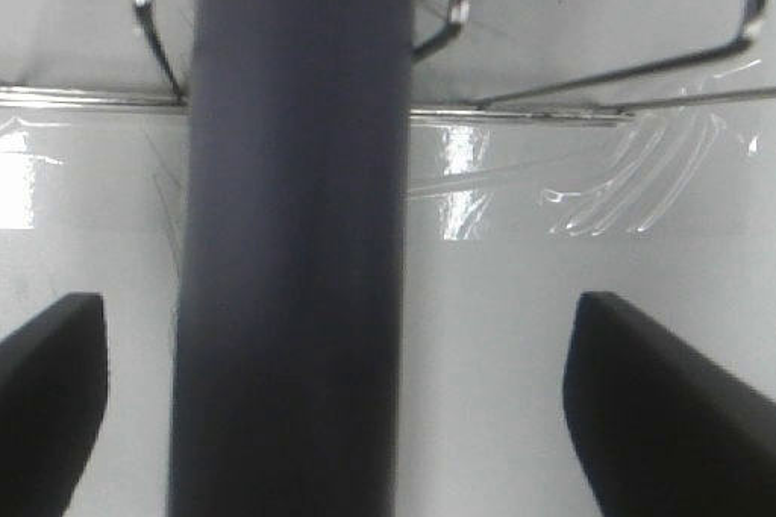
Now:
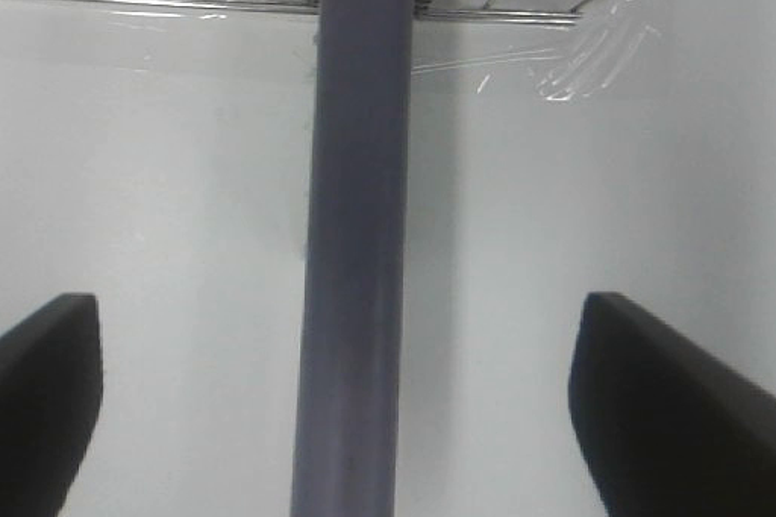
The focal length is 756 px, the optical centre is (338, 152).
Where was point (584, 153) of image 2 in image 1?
hidden
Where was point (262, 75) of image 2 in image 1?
[97, 218]
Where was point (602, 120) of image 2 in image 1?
[650, 272]
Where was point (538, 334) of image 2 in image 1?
out of view
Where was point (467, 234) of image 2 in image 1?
[445, 462]
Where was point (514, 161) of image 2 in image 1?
[517, 342]
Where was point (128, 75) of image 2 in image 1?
out of view
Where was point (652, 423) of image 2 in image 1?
on the gripper
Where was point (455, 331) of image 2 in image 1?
out of view
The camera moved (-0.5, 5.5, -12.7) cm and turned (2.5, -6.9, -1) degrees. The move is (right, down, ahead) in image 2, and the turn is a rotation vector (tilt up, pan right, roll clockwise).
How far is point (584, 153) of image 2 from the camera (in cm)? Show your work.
In image 1: hidden, so can't triangulate
Depth by eye ≈ 31.6 cm
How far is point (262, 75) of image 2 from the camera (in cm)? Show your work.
In image 1: (97, 218)
Lens distortion: small
Without the rotation = (97, 218) rotated by (-2.5, 6.9, 1) degrees = (192, 246)
Parallax in y = 246 - 75 = 171 px
Pixels from centre = 246 - 152 = 94 px
Depth = (focal length · move down - pixels from centre · move ahead) / parallax = (756 · 5.5 - 94 · (-12.7)) / 171 = (4158 - (-1193.8)) / 171 = 5351.8 / 171 = 31.3 cm
